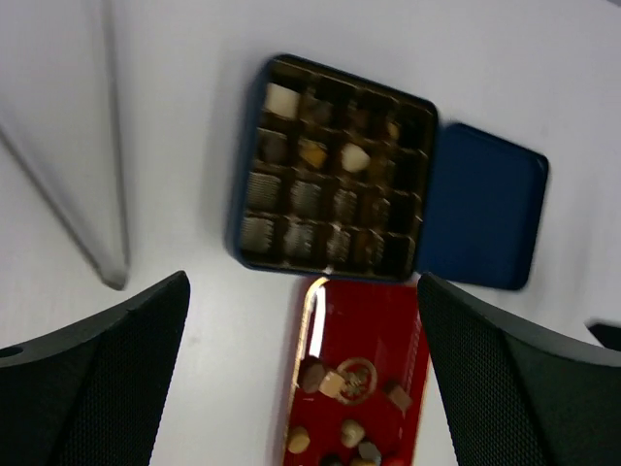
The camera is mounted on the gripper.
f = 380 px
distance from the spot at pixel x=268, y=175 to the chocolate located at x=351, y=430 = 11.4 inches
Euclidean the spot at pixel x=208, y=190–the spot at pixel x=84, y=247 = 4.5 inches
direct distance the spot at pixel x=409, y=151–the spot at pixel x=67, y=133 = 12.1 inches
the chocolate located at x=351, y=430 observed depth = 16.4 inches
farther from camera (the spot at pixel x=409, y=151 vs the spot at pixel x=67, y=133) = The spot at pixel x=409, y=151
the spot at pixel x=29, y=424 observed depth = 2.5 inches
